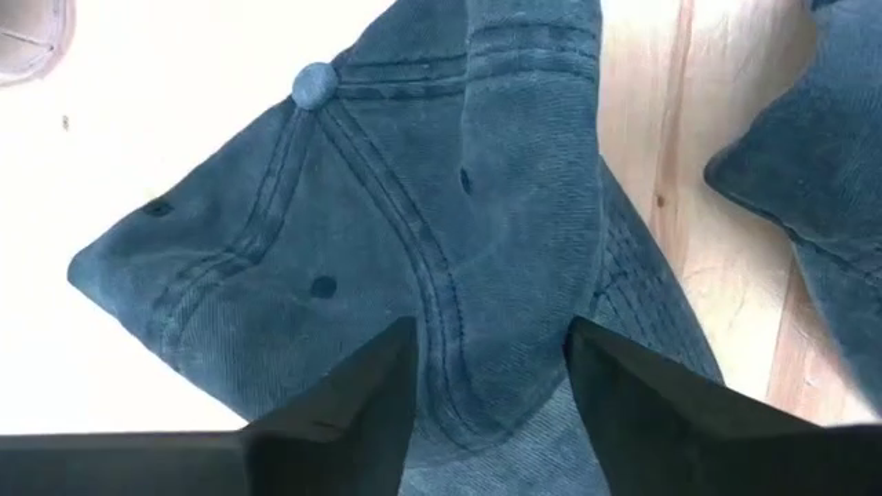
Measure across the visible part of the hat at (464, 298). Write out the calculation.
Physical size ≈ 14.9 cm
Edges: (292, 89), (590, 452)
Size in the image = √((590 - 292)² + (452 - 89)²) = 470 px
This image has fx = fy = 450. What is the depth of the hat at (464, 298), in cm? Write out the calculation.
Depth = focal length × physical size / size in the image = 450 × 14.9 / 470 = 14.3 cm
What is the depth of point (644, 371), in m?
0.07
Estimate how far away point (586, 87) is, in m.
0.10
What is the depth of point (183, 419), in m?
0.19
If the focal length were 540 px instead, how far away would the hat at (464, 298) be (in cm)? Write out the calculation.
Depth = focal length × physical size / size in the image = 540 × 14.9 / 470 = 17.1 cm
